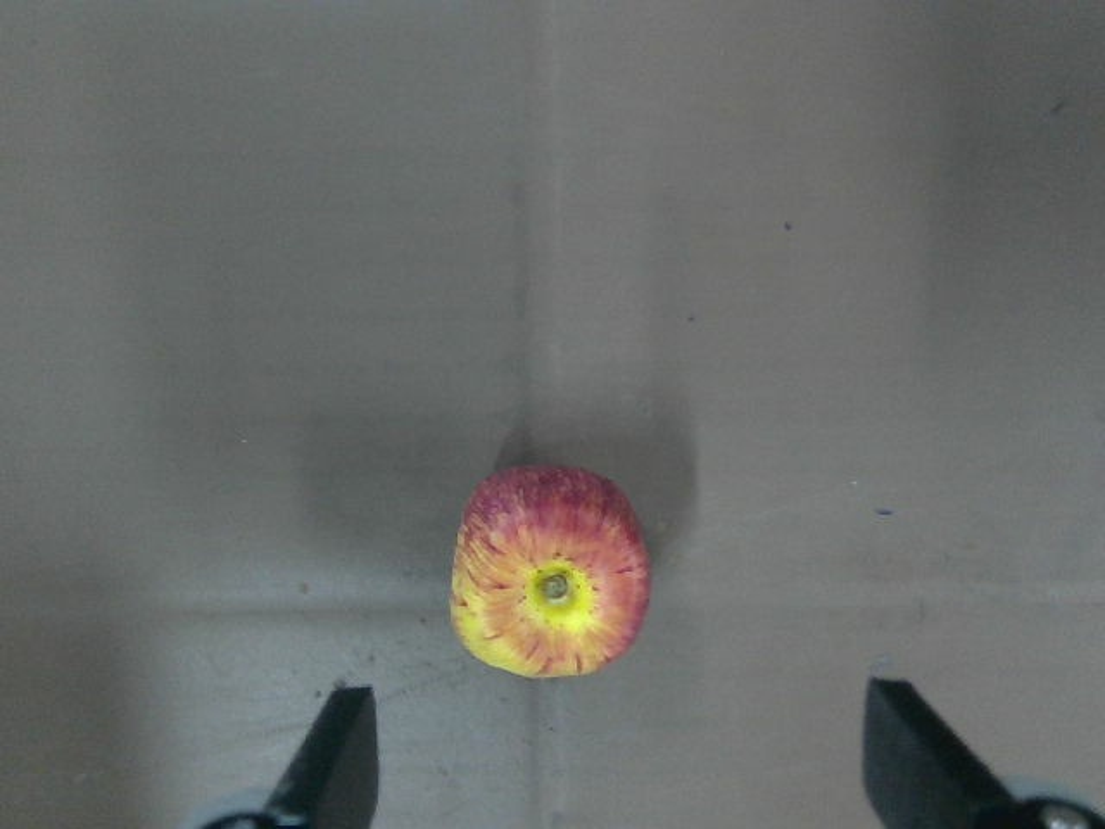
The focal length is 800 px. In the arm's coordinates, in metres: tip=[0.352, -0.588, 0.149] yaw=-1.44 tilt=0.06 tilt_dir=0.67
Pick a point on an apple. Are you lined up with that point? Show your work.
Apple: at (549, 572)
Where the gripper would land: (605, 595)
Offset right in the picture ≈ -0.017 m
Offset up in the picture ≈ 0.007 m
Picture right, in the arm's axes = (cos(yaw), sin(yaw)) = (cos(-1.44), sin(-1.44)) = (0.130, -0.991)
Picture up, in the arm's axes = (-sin(yaw), cos(yaw)) = (0.991, 0.130)
Move = offset right · picture right + offset up · picture up = -0.017 · (0.130, -0.991) + 0.007 · (0.991, 0.130) = (0.005, 0.018) m
New position = tip + move = (0.352, -0.588) + (0.005, 0.018) = (0.357, -0.570) m
Length of the move = √(0.005² + 0.018²) = 0.019 m
Lined up (within 0.02 m)? 0.019 < 0.02, so yes
